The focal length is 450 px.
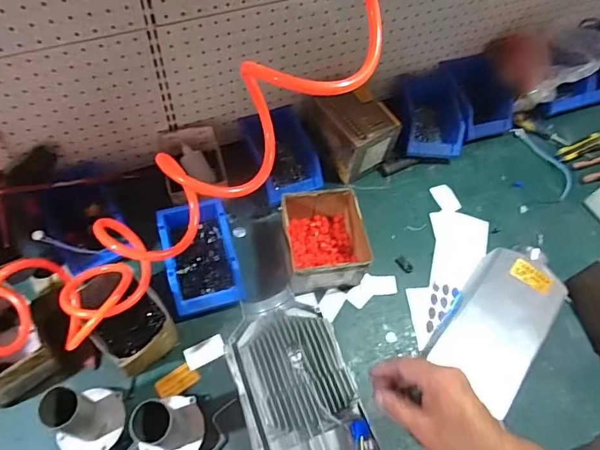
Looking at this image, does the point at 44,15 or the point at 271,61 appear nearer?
the point at 44,15

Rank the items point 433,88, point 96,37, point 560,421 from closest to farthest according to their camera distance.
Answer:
point 96,37
point 560,421
point 433,88

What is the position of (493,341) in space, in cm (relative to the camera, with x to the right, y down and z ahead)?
(31.4, 19.1, 73.9)

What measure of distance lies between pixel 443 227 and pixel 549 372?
1.000 feet

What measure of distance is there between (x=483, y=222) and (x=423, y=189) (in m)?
0.134

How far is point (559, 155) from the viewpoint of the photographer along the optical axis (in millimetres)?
1003

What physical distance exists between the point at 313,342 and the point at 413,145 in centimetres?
51.0

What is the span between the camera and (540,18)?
0.977 meters

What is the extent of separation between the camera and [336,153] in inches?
34.98

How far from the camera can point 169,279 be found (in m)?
0.715

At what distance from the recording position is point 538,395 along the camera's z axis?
746 mm

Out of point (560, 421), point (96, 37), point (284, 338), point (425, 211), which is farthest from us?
point (425, 211)

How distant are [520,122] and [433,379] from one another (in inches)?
30.63

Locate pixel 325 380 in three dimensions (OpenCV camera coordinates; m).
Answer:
(0.032, 0.192, 0.552)

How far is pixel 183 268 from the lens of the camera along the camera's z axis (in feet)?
2.574

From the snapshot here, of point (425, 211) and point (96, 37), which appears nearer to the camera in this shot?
point (96, 37)

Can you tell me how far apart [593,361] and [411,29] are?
0.685 m

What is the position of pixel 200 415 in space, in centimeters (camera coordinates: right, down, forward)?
(-14.7, 28.0, 65.1)

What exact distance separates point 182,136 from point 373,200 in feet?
1.307

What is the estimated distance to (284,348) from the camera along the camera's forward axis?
566 mm

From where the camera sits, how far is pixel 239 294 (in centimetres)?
74.4

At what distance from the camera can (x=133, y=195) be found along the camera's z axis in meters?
0.830
